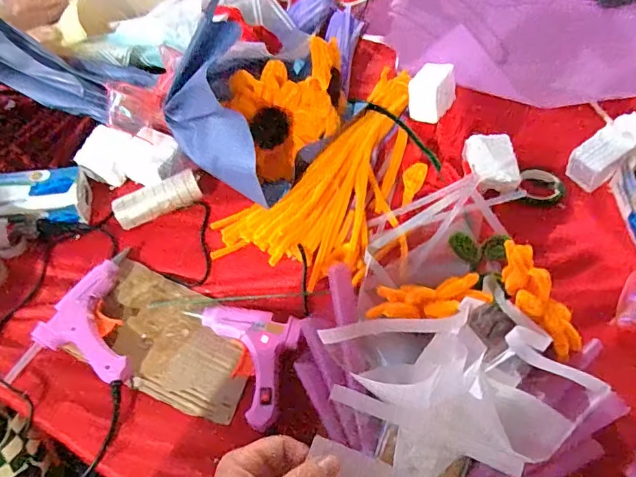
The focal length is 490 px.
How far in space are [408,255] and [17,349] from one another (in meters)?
0.41

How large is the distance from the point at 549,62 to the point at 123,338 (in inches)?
26.85

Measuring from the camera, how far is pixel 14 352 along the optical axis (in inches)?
19.28

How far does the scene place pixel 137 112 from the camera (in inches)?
22.50

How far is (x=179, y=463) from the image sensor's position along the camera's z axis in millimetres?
424

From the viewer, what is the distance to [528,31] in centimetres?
77.3

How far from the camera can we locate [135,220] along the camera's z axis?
55.6 centimetres

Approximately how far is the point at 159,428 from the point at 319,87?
1.244 ft

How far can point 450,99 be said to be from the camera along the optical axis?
64.4cm

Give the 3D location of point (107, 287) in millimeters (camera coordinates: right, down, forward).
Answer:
(-221, 52, 506)

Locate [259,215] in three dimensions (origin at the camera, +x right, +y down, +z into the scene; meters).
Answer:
(-0.061, -0.024, 0.506)

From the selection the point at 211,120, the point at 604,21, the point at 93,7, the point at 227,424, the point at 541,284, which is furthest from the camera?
the point at 604,21

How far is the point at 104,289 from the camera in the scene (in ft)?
1.65

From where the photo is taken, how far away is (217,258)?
1.758 feet

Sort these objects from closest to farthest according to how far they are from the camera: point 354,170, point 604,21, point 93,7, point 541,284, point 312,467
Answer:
1. point 312,467
2. point 541,284
3. point 354,170
4. point 93,7
5. point 604,21

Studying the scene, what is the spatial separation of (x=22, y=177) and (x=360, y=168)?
1.292 feet

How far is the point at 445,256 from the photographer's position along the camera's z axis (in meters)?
0.51

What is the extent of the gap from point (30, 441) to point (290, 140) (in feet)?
1.54

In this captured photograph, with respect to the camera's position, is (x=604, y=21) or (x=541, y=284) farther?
(x=604, y=21)

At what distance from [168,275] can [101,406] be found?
5.72 inches

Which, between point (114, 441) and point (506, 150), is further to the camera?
point (506, 150)

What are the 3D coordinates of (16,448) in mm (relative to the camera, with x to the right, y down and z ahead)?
(-349, 243, 556)

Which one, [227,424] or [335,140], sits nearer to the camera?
[227,424]
